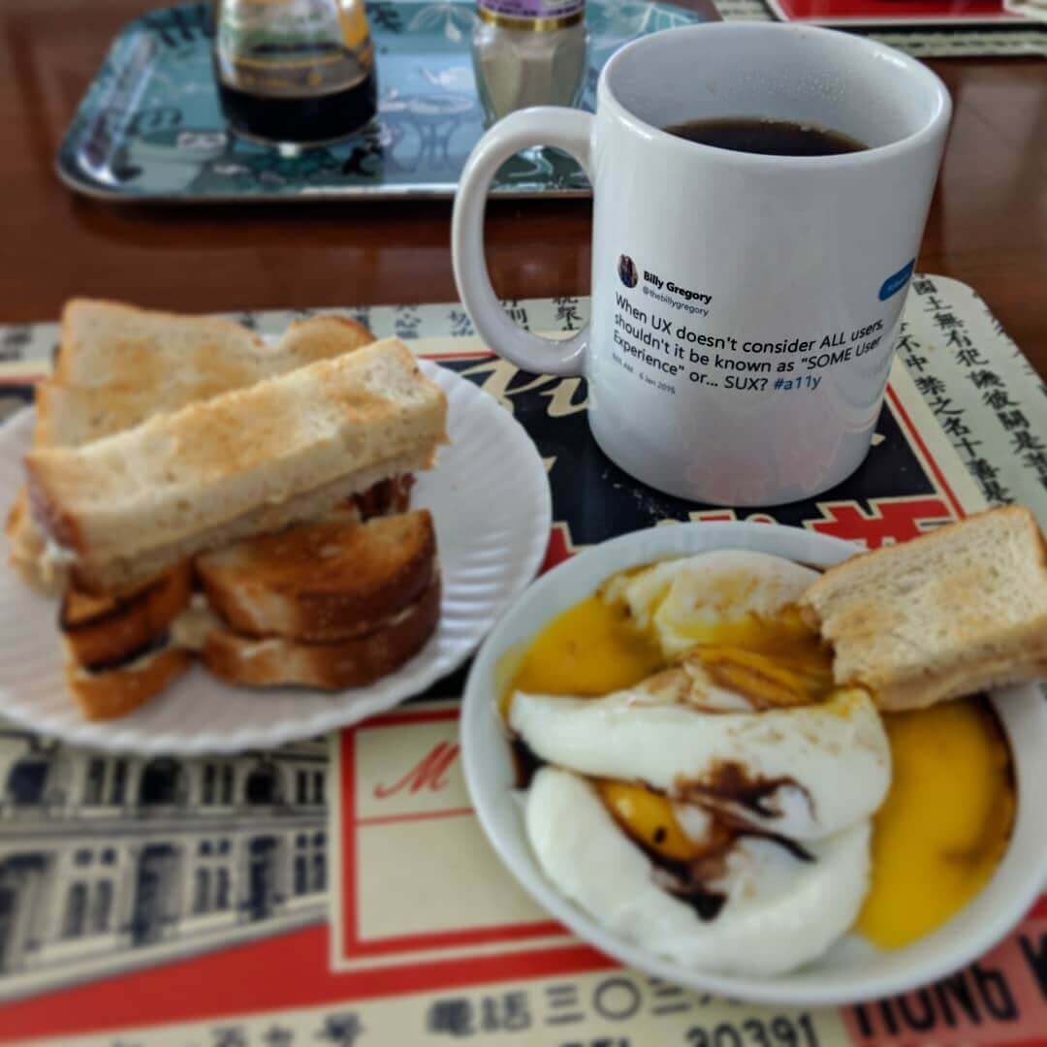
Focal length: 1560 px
The egg white at pixel (x=719, y=738) — real length? A rough figure will do. Say it as you would aloud.

Eight centimetres

Next: overall length of the toasted sandwich at pixel (x=236, y=465). A rough figure will do. Say it as you would aloud.

Nine centimetres

Does the toasted sandwich at pixel (x=236, y=465) have a width larger than 1.7 centimetres? Write 1 for yes and 0 for no.

1

